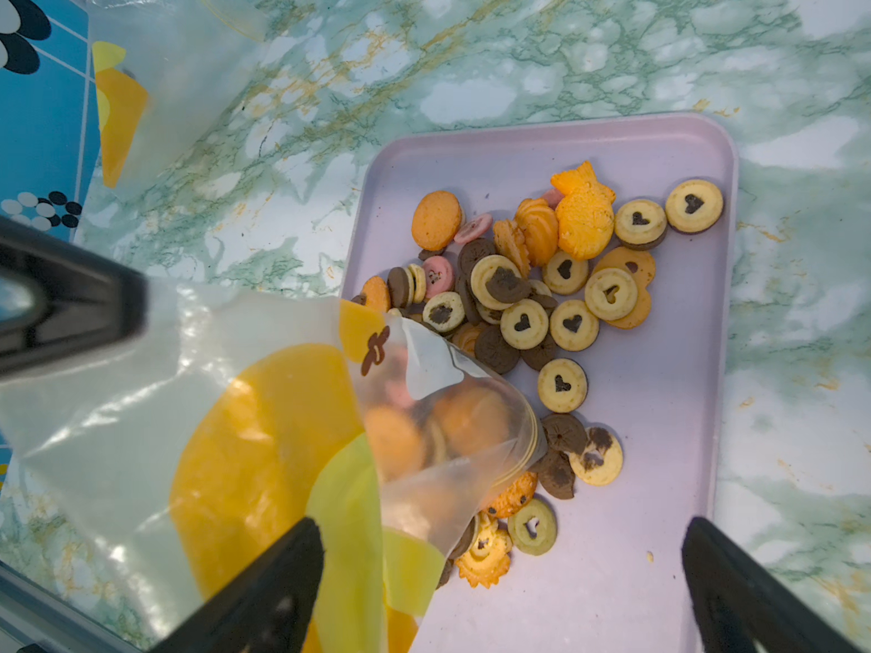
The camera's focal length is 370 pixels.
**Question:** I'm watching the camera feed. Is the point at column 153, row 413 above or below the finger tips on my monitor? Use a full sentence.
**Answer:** In the photo, the point at column 153, row 413 is above the finger tips.

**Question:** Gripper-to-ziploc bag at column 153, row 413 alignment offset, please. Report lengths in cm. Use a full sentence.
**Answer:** Centering the claw on the ziploc bag at column 153, row 413 means moving it 8.1 cm left and 3.1 cm up.

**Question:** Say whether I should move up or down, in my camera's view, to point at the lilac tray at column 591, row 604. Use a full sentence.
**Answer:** To line up on the lilac tray at column 591, row 604, the camera view shows the gripper should go down.

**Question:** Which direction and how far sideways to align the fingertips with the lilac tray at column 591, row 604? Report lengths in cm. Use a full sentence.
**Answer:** Lining my fingers up with the lilac tray at column 591, row 604 takes a sideways move of 5.5 cm right.

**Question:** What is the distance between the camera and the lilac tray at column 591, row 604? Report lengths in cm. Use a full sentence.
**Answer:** The lilac tray at column 591, row 604 is at a depth of 20.9 cm.

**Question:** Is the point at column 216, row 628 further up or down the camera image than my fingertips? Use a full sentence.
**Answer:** In the camera image, the point at column 216, row 628 appears further down.

